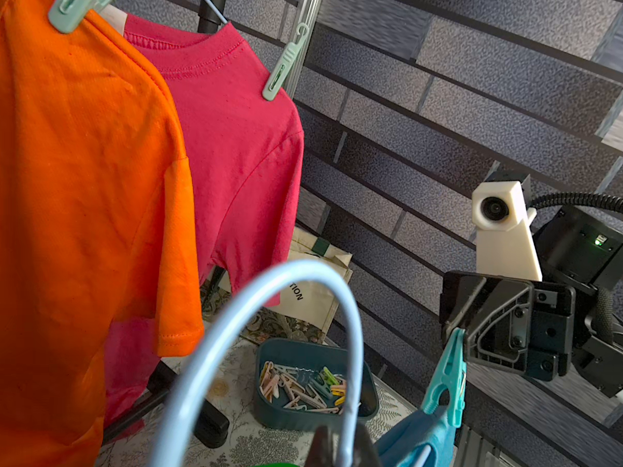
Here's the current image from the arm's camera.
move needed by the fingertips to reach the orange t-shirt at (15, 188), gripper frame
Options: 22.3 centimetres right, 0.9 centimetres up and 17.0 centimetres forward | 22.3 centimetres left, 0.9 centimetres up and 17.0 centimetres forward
22.3 centimetres left, 0.9 centimetres up and 17.0 centimetres forward
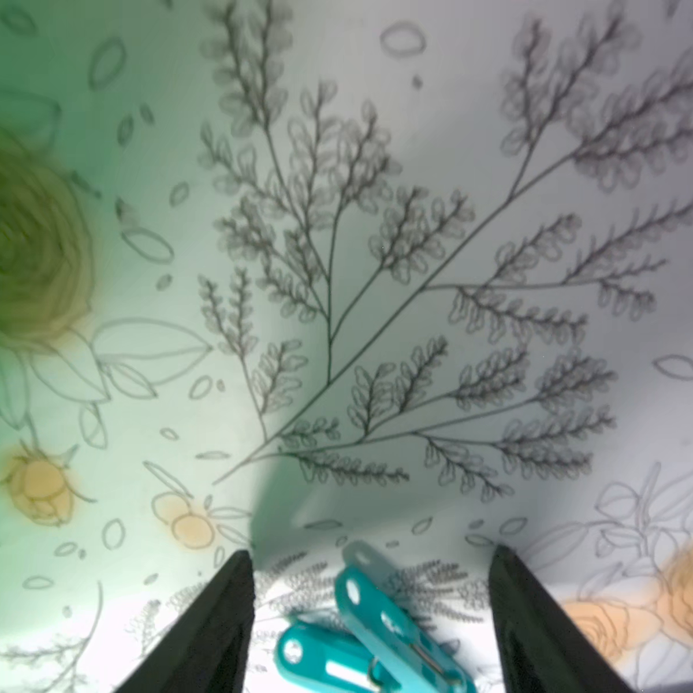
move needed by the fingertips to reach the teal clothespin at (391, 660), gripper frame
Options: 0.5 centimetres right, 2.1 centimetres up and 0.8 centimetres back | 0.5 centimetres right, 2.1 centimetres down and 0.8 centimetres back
0.5 centimetres right, 2.1 centimetres down and 0.8 centimetres back
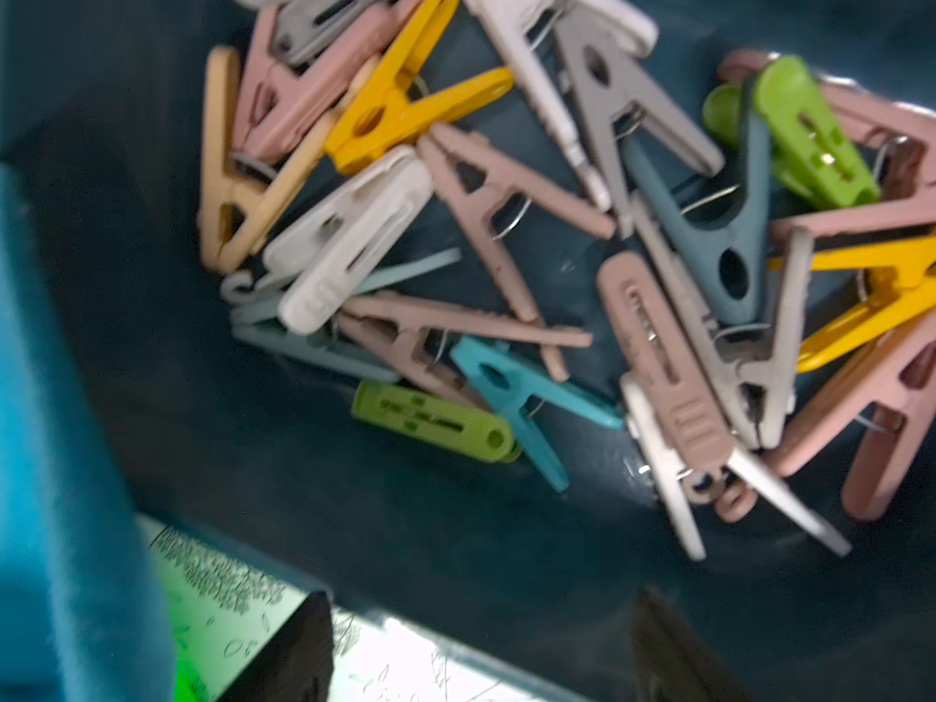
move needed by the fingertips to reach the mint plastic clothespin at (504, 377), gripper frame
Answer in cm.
0.8 centimetres right, 1.8 centimetres up and 6.4 centimetres forward
